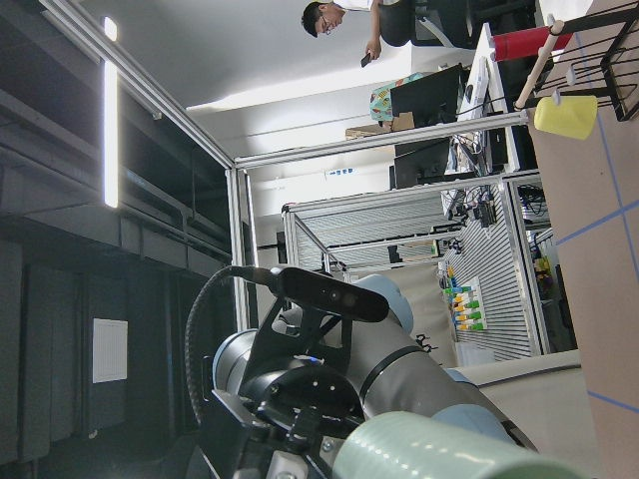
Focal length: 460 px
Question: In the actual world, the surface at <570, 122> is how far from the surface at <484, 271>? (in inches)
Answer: ~65.3 inches

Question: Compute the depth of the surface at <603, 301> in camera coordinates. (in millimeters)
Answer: Roughly 1043 millimeters.

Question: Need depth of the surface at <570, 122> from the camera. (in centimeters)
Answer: Roughly 79.5 centimeters from the viewpoint.

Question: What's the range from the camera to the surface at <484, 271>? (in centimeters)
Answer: Approximately 235.7 centimeters.

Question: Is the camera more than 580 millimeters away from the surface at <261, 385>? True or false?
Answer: False.

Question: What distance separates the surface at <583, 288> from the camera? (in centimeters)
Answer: It's about 114.5 centimeters away.

